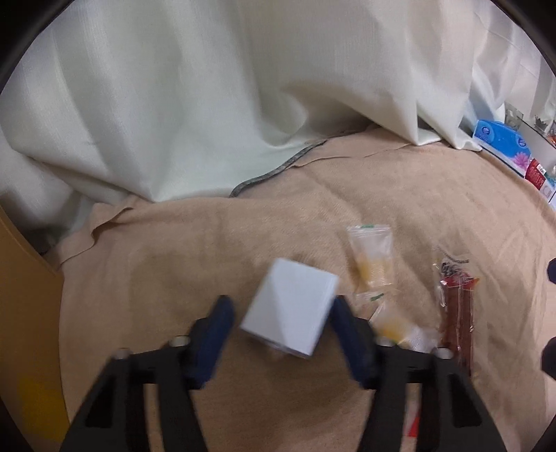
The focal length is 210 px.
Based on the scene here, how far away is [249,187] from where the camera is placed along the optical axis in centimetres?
19.3

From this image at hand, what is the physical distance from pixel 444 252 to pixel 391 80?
0.522ft

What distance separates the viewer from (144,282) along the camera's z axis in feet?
0.457

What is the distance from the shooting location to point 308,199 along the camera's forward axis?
0.179 meters

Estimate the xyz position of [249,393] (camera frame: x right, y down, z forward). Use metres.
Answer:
(-0.018, 0.083, 0.095)

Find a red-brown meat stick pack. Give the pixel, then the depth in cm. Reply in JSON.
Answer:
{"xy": [456, 306], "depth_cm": 10.1}

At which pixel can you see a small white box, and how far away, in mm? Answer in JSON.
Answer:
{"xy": [292, 313], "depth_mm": 100}

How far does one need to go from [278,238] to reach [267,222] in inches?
0.69

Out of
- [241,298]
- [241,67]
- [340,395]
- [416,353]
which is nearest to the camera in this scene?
[416,353]

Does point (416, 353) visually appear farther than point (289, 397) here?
No

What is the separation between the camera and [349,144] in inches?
8.64

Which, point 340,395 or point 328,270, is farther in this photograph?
point 328,270

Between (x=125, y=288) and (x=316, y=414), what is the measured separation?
163mm

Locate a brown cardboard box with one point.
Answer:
[24, 313]

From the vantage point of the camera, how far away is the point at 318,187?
187mm

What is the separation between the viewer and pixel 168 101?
0.470 ft

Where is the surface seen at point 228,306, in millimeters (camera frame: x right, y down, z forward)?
(-27, 33, 104)

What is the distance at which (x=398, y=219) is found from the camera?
0.158 metres

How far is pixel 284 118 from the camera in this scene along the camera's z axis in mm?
204

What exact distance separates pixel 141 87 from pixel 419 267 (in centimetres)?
26.7
